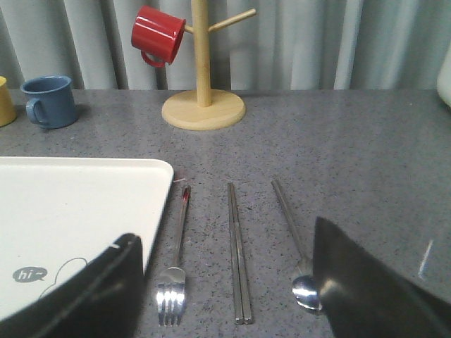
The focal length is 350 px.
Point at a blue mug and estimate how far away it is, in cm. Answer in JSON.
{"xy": [51, 105], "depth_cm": 55.0}
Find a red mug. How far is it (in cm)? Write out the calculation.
Position in the image: (157, 32)
Opposite edges: (133, 29), (178, 46)
Span in pixels = sqrt((178 - 133)**2 + (46 - 29)**2) = 48 px
True span ~ 7.1 cm
Depth = focal length * true span / span in pixels = 350 * 7.1 / 48 = 51.8 cm
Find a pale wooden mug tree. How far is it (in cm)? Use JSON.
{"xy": [206, 108], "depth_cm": 60.3}
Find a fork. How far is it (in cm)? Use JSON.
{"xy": [171, 281], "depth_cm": 31.3}
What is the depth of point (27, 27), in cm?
66.4
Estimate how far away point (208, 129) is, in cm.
56.4
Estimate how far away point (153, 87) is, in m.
0.727
